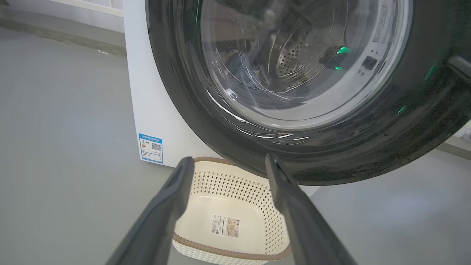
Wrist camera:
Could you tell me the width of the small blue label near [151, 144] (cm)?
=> ~6.5 cm
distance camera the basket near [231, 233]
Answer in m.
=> ~0.455 m
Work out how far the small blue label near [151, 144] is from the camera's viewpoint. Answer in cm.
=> ~49.5 cm
